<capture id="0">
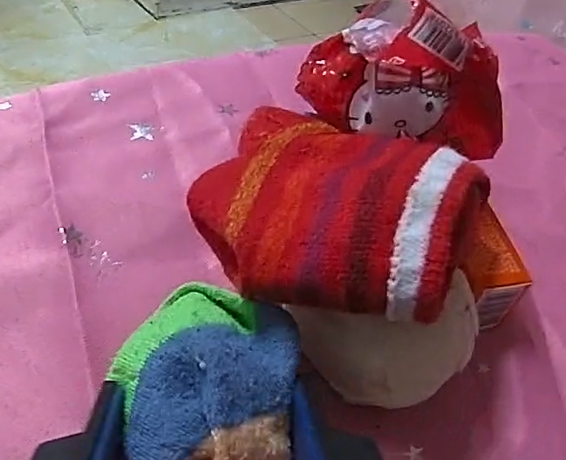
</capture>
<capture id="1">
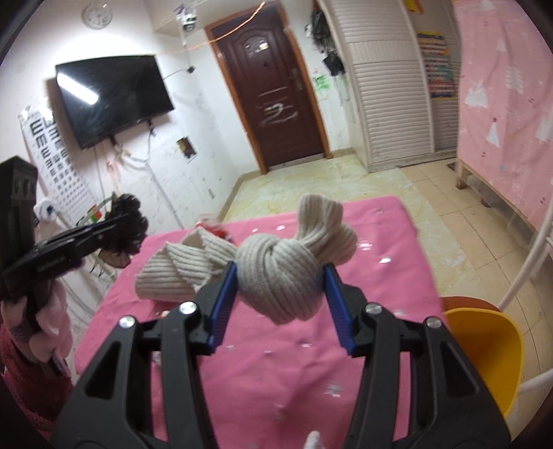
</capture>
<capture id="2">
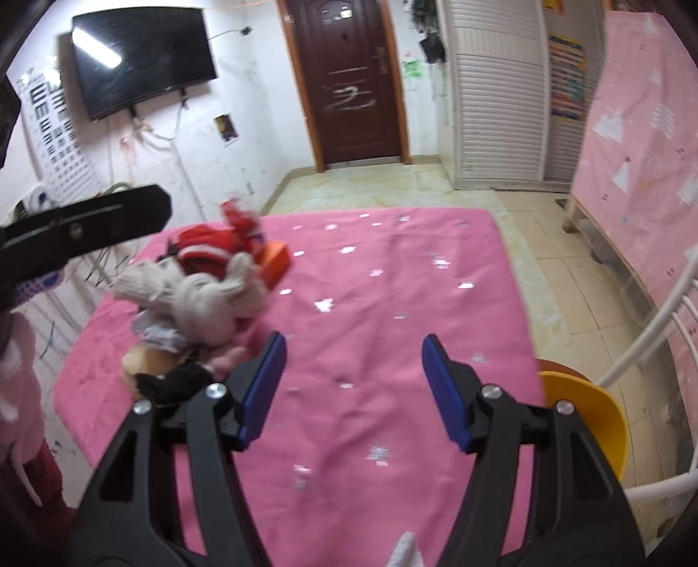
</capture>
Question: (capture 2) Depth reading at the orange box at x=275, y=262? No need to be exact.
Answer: 27 cm

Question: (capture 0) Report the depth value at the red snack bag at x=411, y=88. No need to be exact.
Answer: 16 cm

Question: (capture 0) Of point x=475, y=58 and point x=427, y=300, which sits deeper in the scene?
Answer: Point x=475, y=58

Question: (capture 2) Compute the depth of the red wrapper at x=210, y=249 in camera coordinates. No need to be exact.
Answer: 22 cm

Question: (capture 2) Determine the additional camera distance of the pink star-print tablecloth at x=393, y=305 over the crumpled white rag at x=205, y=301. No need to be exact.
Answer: 5 cm

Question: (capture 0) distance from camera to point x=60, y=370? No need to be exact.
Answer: 13 cm

